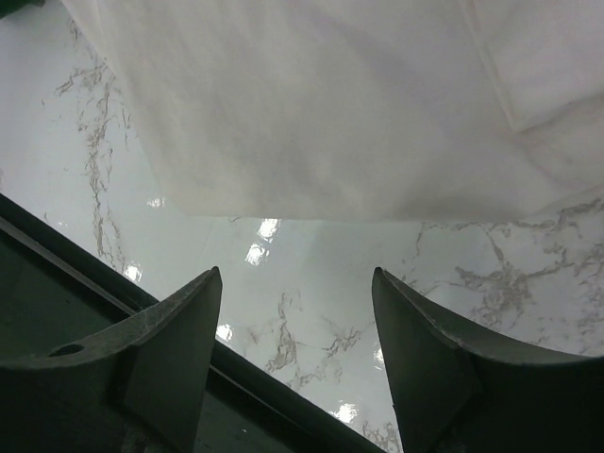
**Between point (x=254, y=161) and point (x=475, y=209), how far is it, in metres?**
About 0.114 metres apart.

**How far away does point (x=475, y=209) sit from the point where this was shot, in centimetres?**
17.0 centimetres or so.

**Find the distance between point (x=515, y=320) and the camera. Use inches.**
6.8 inches.

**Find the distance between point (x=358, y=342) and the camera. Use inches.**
I'd say 7.9 inches.

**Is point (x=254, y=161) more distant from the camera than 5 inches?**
Yep

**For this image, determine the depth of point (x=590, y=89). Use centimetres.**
Somewhere near 14.8 centimetres.

